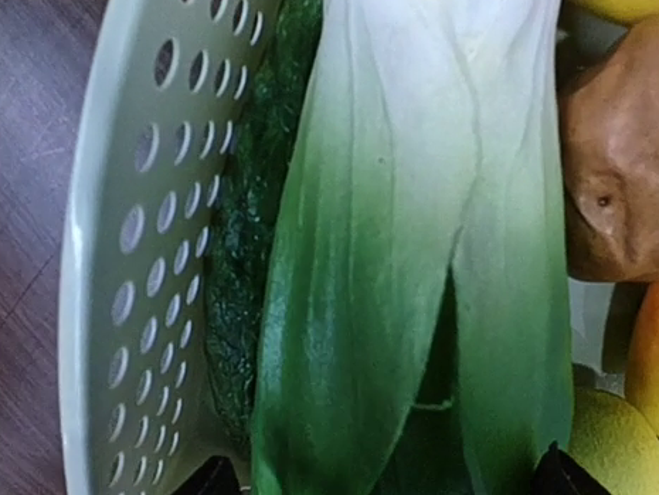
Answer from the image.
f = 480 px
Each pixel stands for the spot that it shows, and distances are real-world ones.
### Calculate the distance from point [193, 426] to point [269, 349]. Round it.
About 4 in apart.

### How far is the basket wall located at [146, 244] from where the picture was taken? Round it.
I'd estimate 4 in.

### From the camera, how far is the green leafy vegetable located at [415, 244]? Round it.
It's 3 in away.

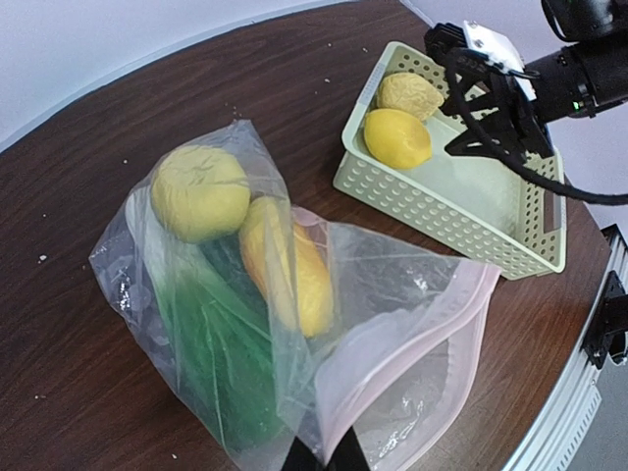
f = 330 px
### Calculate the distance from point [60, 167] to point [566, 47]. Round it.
About 20 in apart.

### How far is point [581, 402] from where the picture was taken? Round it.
I'd estimate 14 in.

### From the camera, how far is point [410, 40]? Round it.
It's 20 in away.

